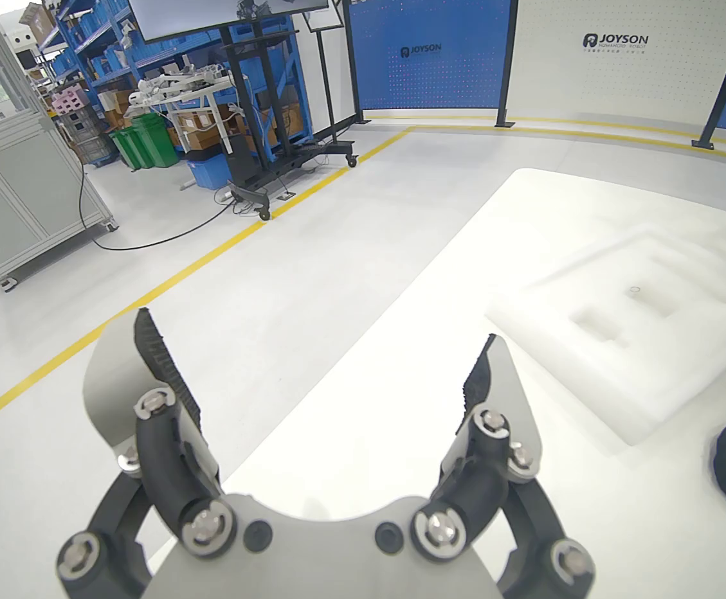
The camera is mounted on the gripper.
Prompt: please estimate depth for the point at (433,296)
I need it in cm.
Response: Roughly 44.9 cm.

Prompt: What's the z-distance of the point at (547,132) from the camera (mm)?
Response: The point at (547,132) sits about 2675 mm away.

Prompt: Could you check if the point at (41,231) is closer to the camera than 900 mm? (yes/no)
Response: No

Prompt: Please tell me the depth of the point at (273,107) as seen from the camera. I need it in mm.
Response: Around 2254 mm.

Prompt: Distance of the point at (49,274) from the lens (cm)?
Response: The depth is 184.6 cm.

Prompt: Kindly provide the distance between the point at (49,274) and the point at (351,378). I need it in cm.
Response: Roughly 264.9 cm.

